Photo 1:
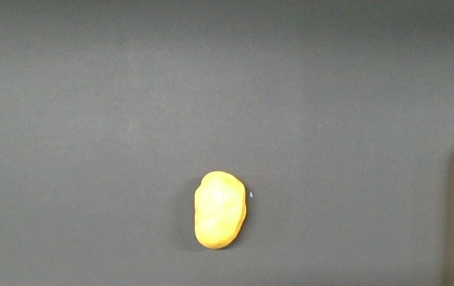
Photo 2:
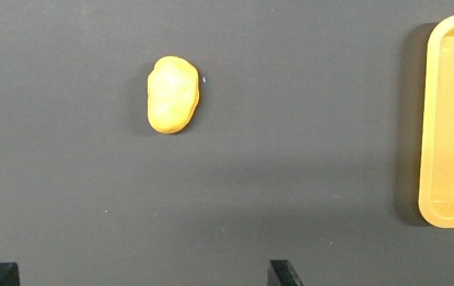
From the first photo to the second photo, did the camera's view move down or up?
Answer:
down
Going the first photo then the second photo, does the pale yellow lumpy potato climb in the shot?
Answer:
yes
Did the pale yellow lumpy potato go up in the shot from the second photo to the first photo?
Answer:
no
